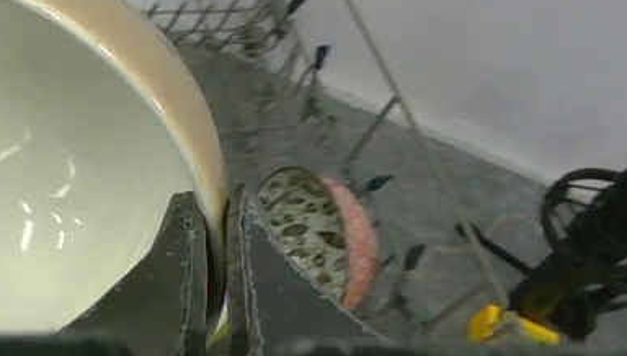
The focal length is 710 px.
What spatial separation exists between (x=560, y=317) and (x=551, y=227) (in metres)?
0.16

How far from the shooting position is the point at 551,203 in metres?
0.52

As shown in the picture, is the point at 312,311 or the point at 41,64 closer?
the point at 312,311

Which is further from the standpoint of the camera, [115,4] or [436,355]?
[115,4]

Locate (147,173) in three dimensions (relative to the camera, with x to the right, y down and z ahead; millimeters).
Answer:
(-43, -1, 180)

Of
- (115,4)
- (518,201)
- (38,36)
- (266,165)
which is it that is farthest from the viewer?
(518,201)

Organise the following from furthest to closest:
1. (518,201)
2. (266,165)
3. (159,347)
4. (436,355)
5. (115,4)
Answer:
(518,201)
(266,165)
(115,4)
(159,347)
(436,355)

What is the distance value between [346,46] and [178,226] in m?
0.62

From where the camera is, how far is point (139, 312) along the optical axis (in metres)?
0.08

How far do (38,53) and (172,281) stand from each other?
0.326 feet

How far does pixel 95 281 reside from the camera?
0.18m

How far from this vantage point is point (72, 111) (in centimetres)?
17.9

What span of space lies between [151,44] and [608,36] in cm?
61.6

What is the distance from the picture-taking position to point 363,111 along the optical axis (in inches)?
29.33

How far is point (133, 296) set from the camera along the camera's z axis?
0.292 feet

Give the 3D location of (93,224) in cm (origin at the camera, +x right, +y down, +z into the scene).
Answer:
(-6.0, 1.3, 18.8)

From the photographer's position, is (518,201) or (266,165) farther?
(518,201)

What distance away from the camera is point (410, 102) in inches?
30.02

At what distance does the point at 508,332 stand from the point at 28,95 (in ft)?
1.66

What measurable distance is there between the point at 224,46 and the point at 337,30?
0.11 metres

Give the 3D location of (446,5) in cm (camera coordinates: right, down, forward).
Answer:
(12.2, -16.2, 67.0)

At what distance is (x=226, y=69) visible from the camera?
27.34 inches

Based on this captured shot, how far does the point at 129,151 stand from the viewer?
18.0 centimetres
